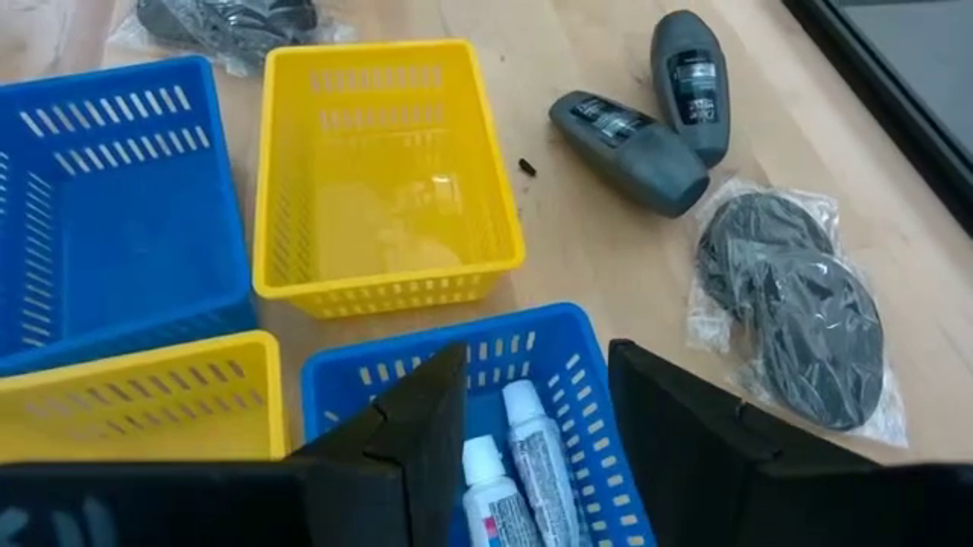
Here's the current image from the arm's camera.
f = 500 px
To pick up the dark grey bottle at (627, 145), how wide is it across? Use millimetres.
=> 41
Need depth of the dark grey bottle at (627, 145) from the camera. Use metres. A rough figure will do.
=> 0.28
